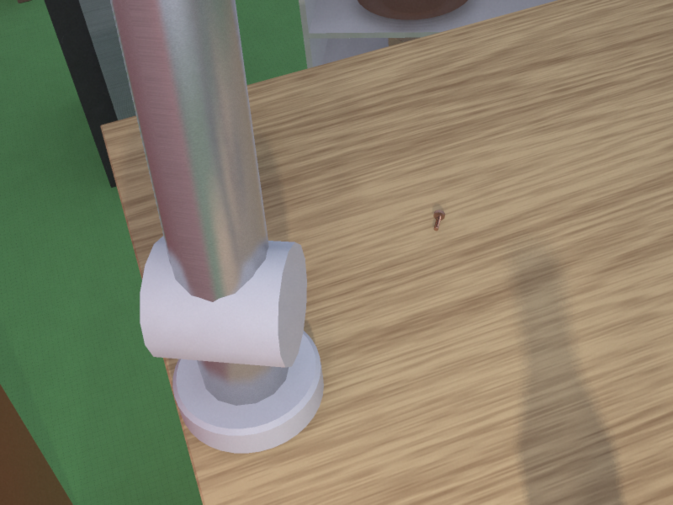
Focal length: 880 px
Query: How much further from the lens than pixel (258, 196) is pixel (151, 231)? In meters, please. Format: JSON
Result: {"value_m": 0.320}
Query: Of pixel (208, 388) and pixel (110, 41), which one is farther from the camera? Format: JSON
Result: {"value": "pixel (110, 41)"}
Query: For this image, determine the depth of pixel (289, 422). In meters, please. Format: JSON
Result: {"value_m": 0.737}
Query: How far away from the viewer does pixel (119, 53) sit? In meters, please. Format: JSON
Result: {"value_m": 2.099}
